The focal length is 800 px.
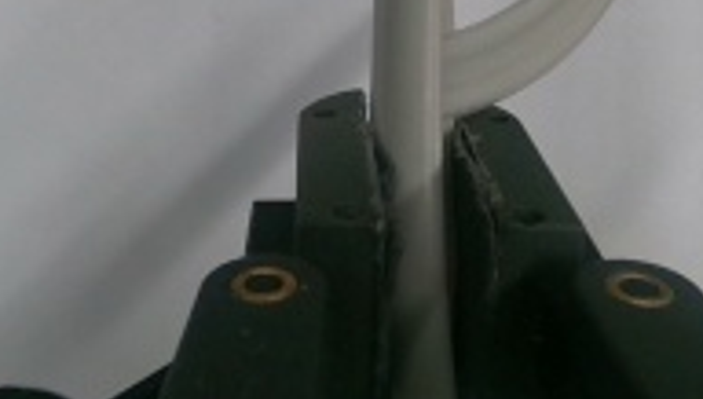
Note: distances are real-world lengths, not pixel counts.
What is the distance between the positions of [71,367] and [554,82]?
0.136 m

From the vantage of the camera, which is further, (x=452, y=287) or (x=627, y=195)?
(x=627, y=195)

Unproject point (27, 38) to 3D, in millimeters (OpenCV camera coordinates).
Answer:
(-82, -41, 196)

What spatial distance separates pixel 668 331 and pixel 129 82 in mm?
156

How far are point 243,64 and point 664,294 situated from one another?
0.145 metres

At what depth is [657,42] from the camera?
21.6cm

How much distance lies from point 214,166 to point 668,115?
0.118 m

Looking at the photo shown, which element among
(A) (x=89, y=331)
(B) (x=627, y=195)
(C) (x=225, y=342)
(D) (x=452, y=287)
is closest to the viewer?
(C) (x=225, y=342)

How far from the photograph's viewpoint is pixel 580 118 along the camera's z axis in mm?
205

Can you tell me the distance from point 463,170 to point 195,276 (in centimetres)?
10.4

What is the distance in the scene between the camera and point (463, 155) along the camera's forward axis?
0.307 ft

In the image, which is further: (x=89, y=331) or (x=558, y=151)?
(x=558, y=151)

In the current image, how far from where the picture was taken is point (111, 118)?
192 mm

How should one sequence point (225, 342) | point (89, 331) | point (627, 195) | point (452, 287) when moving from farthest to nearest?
point (627, 195) → point (89, 331) → point (452, 287) → point (225, 342)

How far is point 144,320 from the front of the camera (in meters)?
0.178

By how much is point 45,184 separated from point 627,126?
145 mm

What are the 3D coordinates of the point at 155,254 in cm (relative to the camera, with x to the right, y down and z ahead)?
(-4.5, 1.2, 18.3)

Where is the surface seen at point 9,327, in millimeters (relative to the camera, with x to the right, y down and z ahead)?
(-74, 27, 174)

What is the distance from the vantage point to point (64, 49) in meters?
0.196

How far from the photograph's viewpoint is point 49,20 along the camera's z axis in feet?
0.650

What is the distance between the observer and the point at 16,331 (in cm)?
17.4

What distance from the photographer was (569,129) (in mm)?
204

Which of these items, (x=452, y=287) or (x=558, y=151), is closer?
(x=452, y=287)
